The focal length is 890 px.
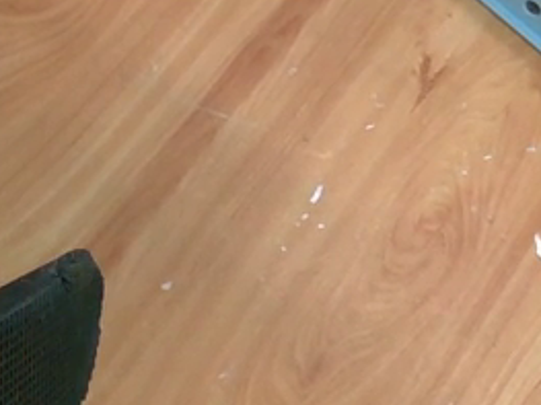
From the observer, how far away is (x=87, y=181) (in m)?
0.352

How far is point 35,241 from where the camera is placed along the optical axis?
0.344 meters

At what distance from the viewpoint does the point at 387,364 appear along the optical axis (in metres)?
0.353

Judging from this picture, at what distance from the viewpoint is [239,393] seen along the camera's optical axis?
34.2 cm

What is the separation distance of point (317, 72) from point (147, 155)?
8.0 centimetres

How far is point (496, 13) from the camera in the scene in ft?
1.302

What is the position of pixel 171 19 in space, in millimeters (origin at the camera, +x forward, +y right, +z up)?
(373, -40, 76)

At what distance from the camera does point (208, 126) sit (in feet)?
1.196

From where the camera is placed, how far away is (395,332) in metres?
0.357

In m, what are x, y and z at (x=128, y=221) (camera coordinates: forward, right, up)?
(0.351, -0.053, -0.007)

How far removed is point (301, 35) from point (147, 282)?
0.123 meters

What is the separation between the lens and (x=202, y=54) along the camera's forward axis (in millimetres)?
371

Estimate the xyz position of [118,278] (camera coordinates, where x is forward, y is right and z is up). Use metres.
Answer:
(0.345, -0.056, -0.028)

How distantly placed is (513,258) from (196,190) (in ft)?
0.447

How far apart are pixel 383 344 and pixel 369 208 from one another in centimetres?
5.6

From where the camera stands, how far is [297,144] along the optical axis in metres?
0.369

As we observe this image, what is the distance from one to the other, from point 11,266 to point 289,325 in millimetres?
106
